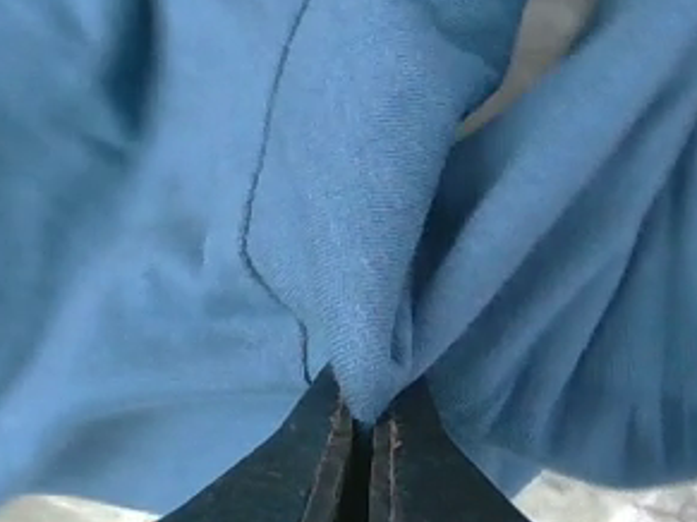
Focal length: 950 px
Prompt: distance from camera to the spot at [132, 259]?
A. 0.151 metres B. 0.369 metres C. 0.236 metres
Response: C. 0.236 metres

Prompt: Report the depth value at the spot at [89, 123].
A. 0.131 metres B. 0.241 metres C. 0.818 metres D. 0.444 metres
Response: B. 0.241 metres

Prompt: Find the distance between the spot at [432, 135] and the camera.
A. 0.088 metres B. 0.057 metres C. 0.136 metres D. 0.036 metres
Response: C. 0.136 metres

Prompt: Camera-to-spot at [590, 245] range?
A. 0.223 metres B. 0.312 metres C. 0.159 metres
Response: C. 0.159 metres

Prompt: Less than 0.43 metres from the camera: is that where the spot at [123, 425] is?
A. Yes B. No
Response: A. Yes

